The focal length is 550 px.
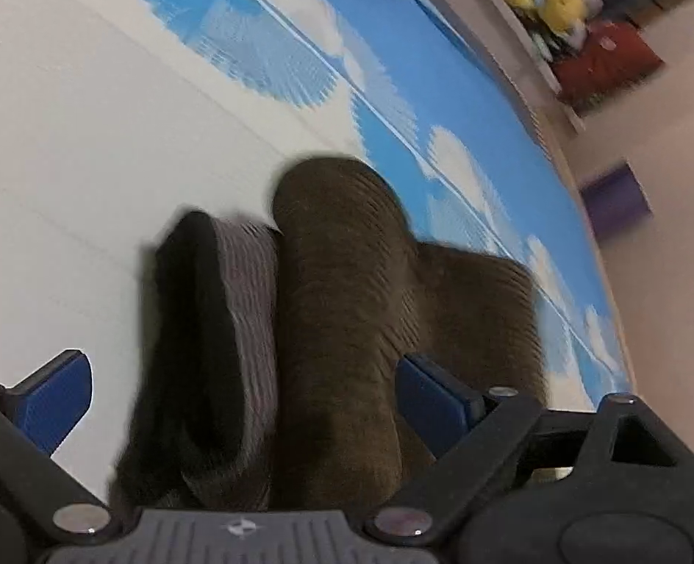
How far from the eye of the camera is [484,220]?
75.8 centimetres

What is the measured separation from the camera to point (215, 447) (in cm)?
20.4

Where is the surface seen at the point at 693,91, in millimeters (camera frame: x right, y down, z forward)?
(1281, -624, 1606)

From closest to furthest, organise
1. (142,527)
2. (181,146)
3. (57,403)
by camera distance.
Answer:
(142,527), (57,403), (181,146)

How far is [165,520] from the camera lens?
0.061m

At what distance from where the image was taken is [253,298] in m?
0.233

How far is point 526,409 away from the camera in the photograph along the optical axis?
0.100m

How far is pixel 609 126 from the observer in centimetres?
172.9

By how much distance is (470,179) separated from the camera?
2.582ft

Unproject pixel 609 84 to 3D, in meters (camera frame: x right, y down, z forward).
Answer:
(0.900, -0.616, 1.601)

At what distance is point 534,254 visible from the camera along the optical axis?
912 millimetres

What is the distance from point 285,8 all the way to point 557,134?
1.503 meters

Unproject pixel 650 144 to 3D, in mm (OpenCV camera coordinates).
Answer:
(1136, -462, 1759)

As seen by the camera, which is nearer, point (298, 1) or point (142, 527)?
point (142, 527)

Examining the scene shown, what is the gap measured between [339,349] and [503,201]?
0.720 m

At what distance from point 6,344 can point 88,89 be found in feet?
0.514

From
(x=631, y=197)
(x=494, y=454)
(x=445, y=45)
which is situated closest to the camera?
(x=494, y=454)

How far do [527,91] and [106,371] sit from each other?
68.38 inches

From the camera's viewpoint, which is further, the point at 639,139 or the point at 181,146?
the point at 639,139

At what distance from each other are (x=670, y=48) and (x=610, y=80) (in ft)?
1.090

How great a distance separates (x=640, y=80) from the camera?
62.14 inches

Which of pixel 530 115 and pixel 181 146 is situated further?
pixel 530 115

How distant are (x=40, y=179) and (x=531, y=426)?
22.7 centimetres
